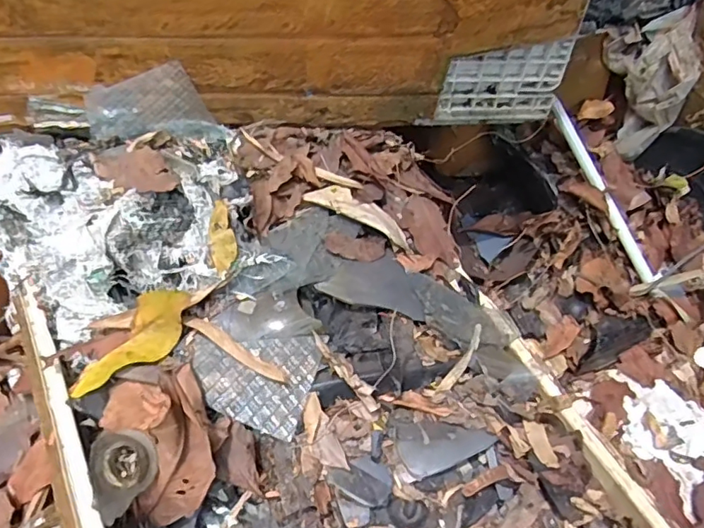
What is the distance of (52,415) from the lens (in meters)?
0.595

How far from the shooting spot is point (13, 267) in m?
0.698

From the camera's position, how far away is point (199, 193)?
0.698 metres

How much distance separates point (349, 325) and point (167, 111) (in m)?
0.410

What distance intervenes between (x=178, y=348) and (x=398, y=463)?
0.945ft

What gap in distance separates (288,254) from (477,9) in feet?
1.471

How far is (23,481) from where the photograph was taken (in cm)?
82.0

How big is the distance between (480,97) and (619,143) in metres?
0.549

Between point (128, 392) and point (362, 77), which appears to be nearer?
point (128, 392)

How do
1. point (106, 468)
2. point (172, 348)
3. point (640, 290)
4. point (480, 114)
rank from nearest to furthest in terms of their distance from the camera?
point (106, 468) → point (172, 348) → point (480, 114) → point (640, 290)

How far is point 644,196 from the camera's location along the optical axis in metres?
1.137

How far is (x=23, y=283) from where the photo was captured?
68.5 cm

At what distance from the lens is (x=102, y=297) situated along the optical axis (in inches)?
25.80

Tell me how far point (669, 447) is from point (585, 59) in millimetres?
833

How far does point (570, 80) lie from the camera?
4.036 ft

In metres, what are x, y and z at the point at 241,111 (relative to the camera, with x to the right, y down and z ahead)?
(-0.165, -0.230, 0.817)

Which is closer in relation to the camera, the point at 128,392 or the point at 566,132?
the point at 128,392

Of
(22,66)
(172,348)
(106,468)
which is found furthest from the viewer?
(22,66)

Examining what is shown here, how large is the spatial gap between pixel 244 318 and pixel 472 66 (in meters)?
0.526

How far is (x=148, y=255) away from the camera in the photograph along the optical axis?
67.9cm

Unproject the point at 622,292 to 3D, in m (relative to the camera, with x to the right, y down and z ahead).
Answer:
(0.551, 0.059, 1.069)

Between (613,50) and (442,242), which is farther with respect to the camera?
(613,50)

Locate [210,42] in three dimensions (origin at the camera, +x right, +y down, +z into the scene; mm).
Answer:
(-191, -303, 742)
